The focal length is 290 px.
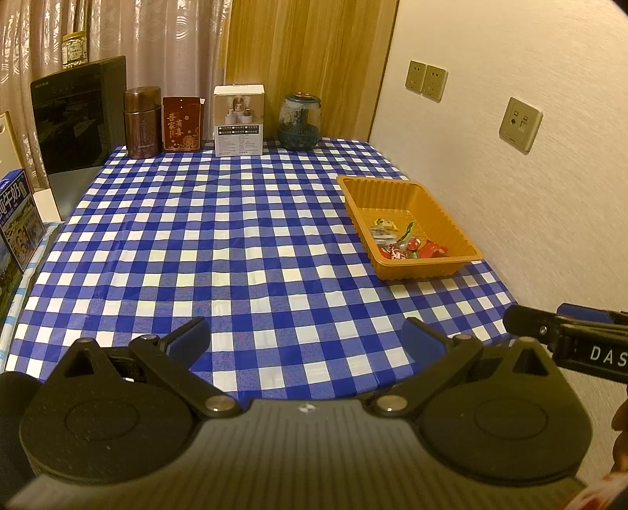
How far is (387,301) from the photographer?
43.4 centimetres

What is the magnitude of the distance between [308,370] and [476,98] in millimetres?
632

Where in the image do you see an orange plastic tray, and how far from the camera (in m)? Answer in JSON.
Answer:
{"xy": [459, 232], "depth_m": 0.500}

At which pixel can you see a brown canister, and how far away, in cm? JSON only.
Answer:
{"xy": [142, 122], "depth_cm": 64.7}

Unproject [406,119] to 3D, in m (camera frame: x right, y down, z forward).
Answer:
(0.297, -0.383, 0.776)

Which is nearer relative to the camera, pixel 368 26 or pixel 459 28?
pixel 459 28

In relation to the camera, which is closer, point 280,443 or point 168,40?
point 280,443

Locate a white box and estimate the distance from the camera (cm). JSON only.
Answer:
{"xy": [238, 120], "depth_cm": 70.7}

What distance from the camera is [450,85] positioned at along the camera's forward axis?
572mm

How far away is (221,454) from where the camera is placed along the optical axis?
0.043 meters

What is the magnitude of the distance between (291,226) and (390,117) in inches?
22.38

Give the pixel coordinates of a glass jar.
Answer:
(300, 122)

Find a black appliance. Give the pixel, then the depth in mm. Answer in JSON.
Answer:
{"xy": [79, 118], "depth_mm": 703}

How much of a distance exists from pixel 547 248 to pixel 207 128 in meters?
0.939

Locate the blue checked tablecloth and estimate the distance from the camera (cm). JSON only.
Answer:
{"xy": [236, 235], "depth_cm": 51.3}

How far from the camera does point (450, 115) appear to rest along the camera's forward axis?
1.967 ft

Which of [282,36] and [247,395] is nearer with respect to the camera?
[247,395]

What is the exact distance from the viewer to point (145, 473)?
0.034 metres

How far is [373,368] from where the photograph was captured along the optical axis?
0.341 m

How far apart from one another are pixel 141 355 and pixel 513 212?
608 mm

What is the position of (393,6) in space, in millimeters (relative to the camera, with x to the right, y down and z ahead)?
(280, -778, 670)

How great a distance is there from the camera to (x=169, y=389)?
0.208 ft

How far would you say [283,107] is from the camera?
77.0 cm
